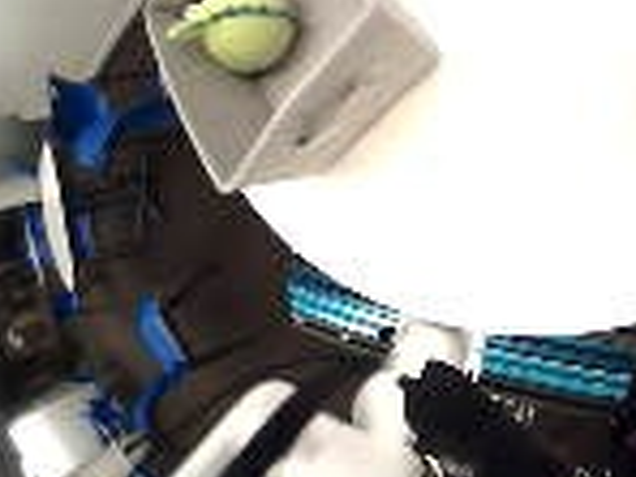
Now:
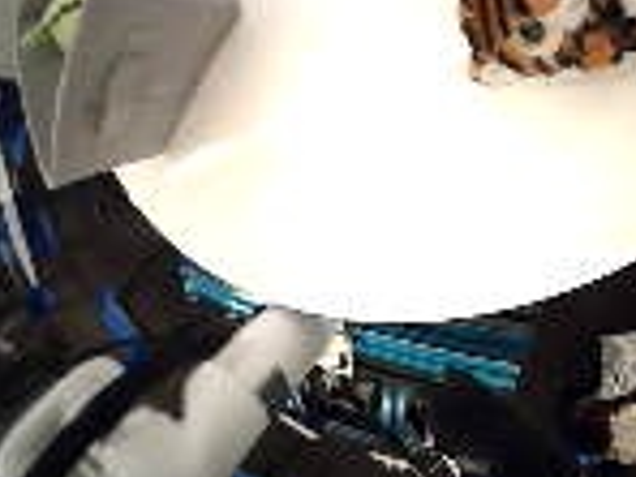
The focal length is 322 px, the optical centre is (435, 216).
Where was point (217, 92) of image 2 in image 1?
[405, 126]
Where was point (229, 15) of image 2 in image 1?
[436, 54]
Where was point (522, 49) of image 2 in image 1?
out of view
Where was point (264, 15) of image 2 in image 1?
[467, 67]
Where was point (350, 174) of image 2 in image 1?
[539, 208]
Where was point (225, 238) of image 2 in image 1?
[388, 258]
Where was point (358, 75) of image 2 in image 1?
[557, 131]
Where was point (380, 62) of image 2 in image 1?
[576, 124]
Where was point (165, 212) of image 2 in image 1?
[310, 230]
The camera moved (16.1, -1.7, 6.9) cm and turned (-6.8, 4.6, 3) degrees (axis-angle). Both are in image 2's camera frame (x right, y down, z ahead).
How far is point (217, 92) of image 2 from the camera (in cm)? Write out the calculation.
In image 1: (405, 126)
Lens distortion: too large to triangulate
Estimated depth: about 29.0 cm
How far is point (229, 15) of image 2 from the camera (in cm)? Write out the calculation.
In image 1: (436, 54)
Lens distortion: too large to triangulate
Estimated depth: about 24.5 cm
